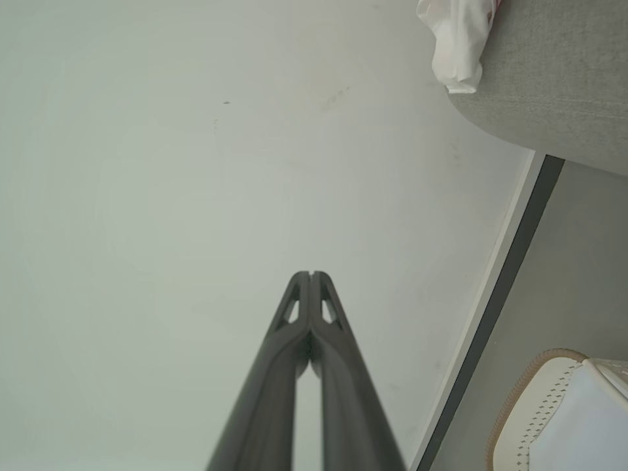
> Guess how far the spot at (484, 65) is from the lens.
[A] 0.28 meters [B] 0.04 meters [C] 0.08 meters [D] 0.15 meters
[A]
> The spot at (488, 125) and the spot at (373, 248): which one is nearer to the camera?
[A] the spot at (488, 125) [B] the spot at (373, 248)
[A]
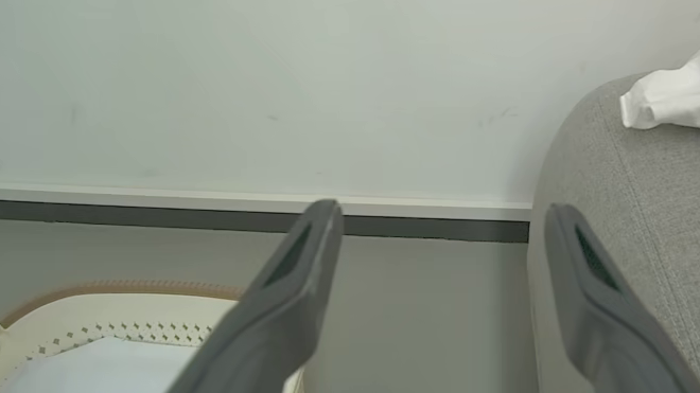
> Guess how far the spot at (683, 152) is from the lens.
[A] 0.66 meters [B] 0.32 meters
[B]
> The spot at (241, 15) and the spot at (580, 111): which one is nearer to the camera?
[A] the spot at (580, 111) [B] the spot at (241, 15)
[A]
